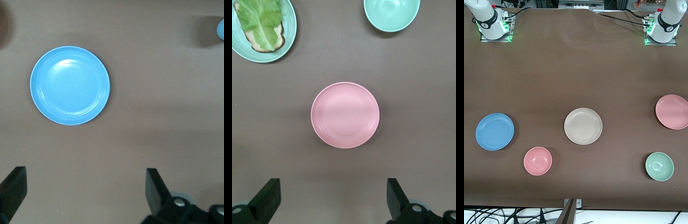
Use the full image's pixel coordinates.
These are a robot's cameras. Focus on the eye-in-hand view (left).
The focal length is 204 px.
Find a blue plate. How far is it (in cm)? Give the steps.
Position in the image: (69, 85)
Edge pixels: (29, 85), (109, 85)
Span in pixels = 109 − 29 = 80 px
Physical span ≈ 20.1 cm
Depth = focal length × physical span / span in pixels = 204 × 20.1 / 80 = 51.3 cm
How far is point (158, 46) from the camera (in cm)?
51.1
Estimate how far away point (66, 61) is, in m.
0.512
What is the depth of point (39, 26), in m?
0.503
